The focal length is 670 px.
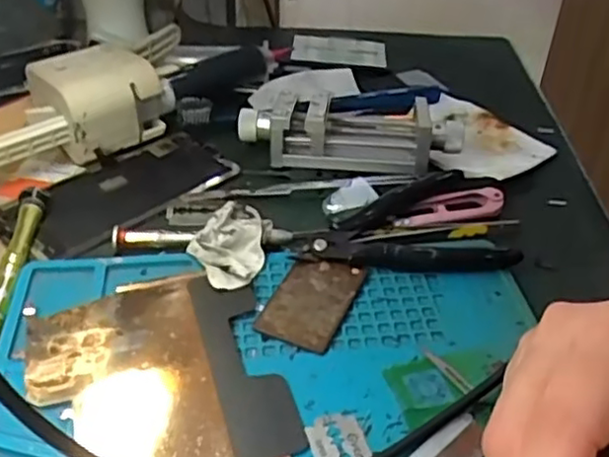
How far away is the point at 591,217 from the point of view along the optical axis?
1.310 ft

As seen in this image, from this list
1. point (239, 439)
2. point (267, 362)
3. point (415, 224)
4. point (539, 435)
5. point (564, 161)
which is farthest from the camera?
point (564, 161)

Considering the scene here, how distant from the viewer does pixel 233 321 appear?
321mm

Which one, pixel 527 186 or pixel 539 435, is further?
pixel 527 186

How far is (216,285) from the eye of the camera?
332mm

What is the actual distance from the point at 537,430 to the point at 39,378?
0.198m

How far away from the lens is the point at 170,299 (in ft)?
1.060

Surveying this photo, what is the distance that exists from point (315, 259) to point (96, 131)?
0.159 metres

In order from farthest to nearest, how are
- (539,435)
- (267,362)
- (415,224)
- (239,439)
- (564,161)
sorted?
(564,161), (415,224), (267,362), (239,439), (539,435)

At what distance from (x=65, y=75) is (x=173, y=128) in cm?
7.4

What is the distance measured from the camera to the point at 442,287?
1.127 ft

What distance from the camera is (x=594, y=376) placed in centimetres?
19.5

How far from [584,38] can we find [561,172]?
633mm

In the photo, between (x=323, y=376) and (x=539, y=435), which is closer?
(x=539, y=435)

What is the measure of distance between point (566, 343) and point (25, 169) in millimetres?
341

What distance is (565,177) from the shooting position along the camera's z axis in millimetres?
426

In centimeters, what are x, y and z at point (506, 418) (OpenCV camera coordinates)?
(6.4, 6.0, 21.1)

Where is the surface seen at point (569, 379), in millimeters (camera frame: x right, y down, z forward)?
(79, 45, 199)

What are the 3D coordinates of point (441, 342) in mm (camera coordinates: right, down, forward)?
(64, 54, 315)

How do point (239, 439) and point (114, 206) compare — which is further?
point (114, 206)

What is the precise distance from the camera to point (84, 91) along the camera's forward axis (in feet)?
1.297

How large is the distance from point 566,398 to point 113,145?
0.316 metres

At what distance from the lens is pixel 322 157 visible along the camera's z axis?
1.341ft
